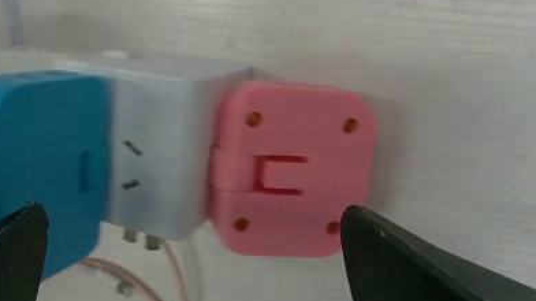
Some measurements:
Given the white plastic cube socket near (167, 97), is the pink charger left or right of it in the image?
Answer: right
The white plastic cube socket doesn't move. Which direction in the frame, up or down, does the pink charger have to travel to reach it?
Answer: up
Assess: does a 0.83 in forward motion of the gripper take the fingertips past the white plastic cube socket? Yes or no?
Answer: no
